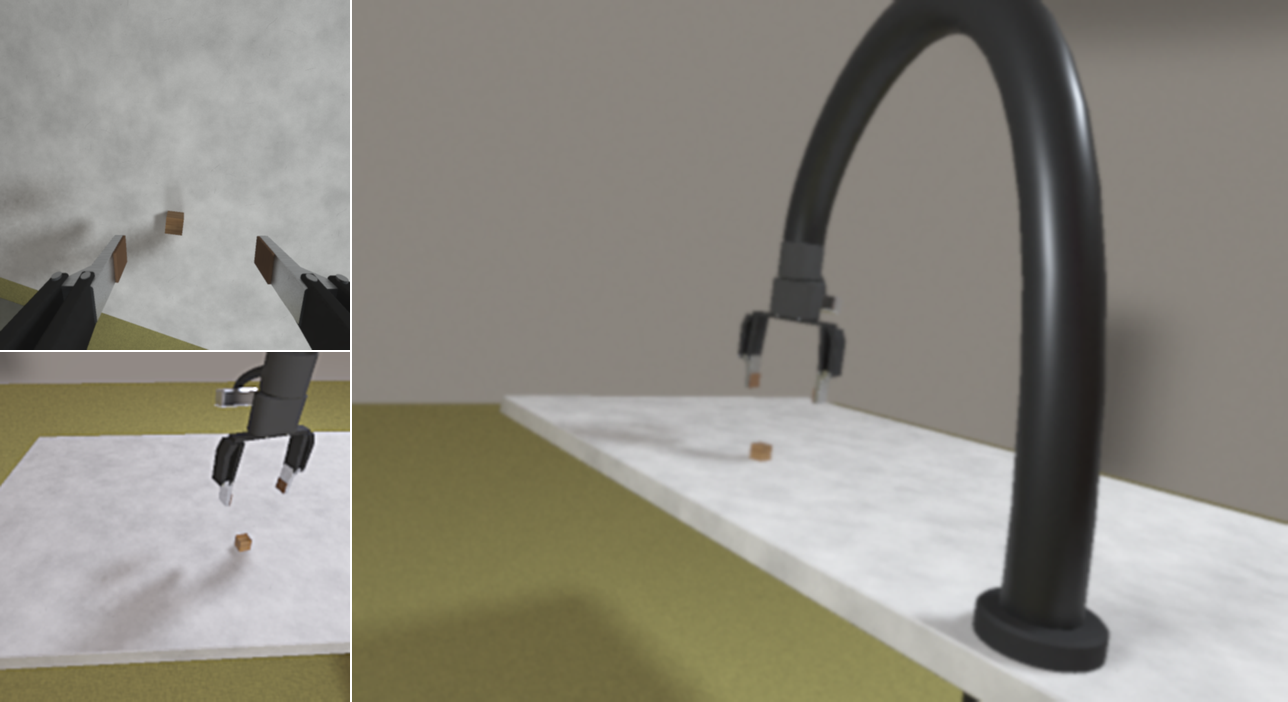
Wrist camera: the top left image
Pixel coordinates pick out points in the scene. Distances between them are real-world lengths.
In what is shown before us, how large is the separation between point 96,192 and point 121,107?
115 mm

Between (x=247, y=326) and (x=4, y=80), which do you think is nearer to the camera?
(x=4, y=80)

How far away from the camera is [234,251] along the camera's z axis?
8.80 inches

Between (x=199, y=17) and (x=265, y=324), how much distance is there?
0.409 metres

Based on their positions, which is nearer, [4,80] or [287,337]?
[4,80]

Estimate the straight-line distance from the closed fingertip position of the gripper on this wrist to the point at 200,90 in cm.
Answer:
17.2

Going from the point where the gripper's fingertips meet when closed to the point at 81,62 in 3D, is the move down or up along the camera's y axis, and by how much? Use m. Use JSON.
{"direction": "up", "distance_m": 0.192}

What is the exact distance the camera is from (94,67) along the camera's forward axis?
197mm

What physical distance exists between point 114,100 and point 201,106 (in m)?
0.107

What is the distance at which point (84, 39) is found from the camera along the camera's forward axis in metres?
0.192

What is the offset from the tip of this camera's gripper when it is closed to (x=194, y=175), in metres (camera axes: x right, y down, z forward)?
(0.013, -0.057, 0.083)

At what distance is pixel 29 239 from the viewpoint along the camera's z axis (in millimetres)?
237

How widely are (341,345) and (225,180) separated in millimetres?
158

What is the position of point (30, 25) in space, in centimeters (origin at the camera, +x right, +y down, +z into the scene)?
(-17.0, -17.6, 19.3)

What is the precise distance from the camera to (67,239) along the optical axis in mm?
234

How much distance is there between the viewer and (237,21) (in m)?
0.181

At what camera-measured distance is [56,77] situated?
0.658 feet

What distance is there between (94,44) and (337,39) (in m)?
0.272

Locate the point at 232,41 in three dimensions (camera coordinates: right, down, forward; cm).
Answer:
(6.4, -15.0, 18.5)

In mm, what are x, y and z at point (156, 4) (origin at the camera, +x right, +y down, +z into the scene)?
(-21, -190, 183)

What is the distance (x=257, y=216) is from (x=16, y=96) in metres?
0.343

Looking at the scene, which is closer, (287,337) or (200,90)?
(200,90)

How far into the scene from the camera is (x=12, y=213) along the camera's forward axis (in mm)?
232

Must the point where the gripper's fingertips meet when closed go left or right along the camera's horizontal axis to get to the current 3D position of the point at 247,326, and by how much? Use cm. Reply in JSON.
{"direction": "right", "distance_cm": 9.5}

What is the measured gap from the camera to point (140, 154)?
0.210 metres
